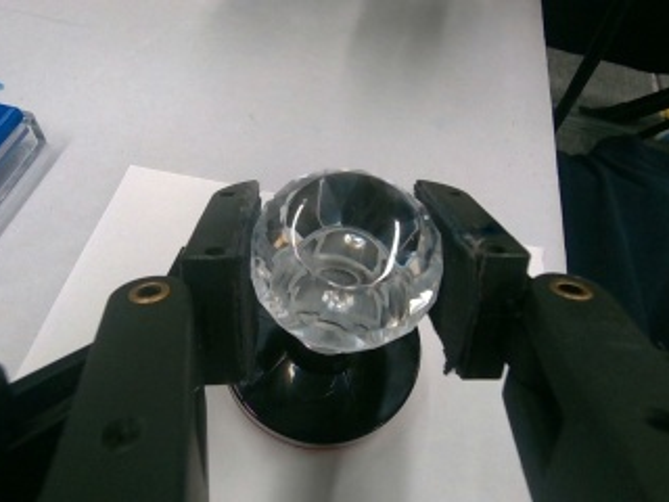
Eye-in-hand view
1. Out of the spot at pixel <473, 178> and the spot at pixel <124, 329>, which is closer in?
the spot at pixel <124, 329>
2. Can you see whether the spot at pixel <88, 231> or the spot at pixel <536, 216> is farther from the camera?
the spot at pixel <536, 216>
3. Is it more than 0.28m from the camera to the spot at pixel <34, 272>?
no
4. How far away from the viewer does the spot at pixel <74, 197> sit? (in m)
0.150m
